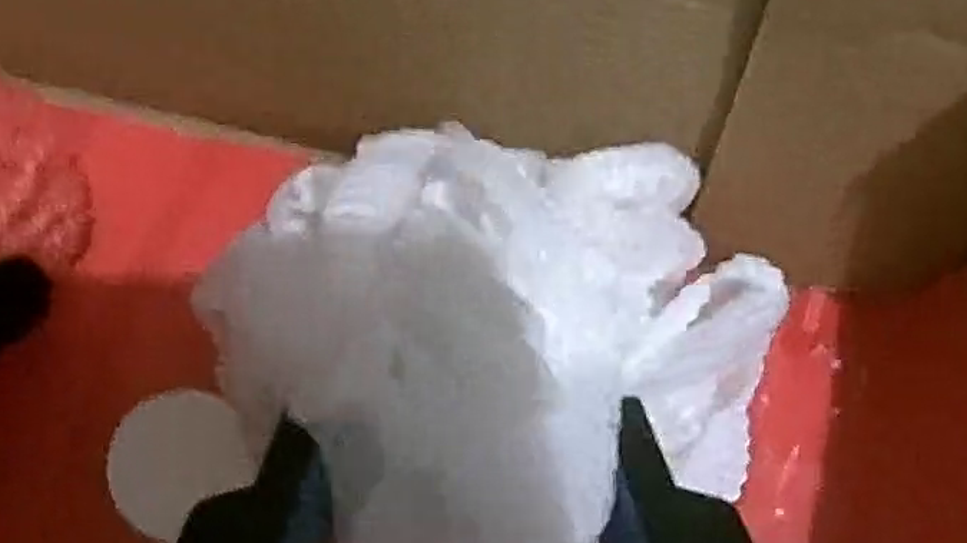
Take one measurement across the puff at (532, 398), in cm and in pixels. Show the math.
Actual size ≈ 8.5 cm
Edges: (216, 347), (747, 433)
Size in the image = √((747 - 216)² + (433 - 347)²) = 538 px
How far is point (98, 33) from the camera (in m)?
0.194
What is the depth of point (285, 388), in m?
0.118
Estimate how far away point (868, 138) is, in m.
0.150
